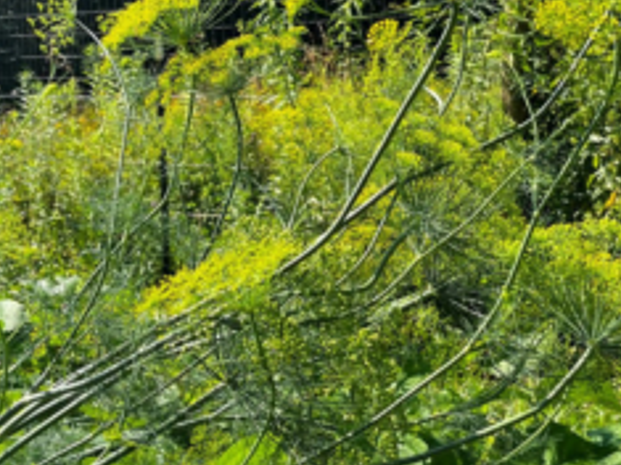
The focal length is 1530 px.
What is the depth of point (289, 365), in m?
1.48
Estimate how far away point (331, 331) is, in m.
1.53
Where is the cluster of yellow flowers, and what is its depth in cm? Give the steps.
Location: (220, 276)
Opposite edges: (144, 310), (297, 247)
Size in the image = √((297 − 144)² + (310 − 247)²) = 165 px
Actual size ≈ 15.3 cm
Depth = focal length × actual size ÷ size in the image = 1530 × 15.3 ÷ 165 = 141.9 cm
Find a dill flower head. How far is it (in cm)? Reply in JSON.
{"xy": [173, 11], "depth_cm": 171.8}
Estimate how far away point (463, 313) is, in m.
1.84
